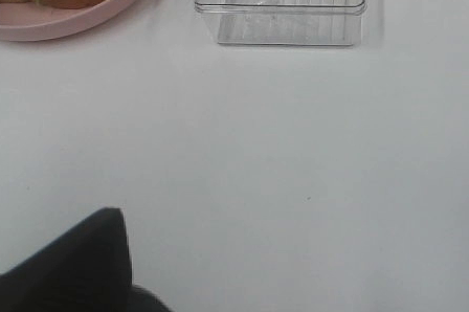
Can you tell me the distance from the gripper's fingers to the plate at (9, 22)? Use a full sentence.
The gap between the jaw tips and the plate is about 42.7 cm.

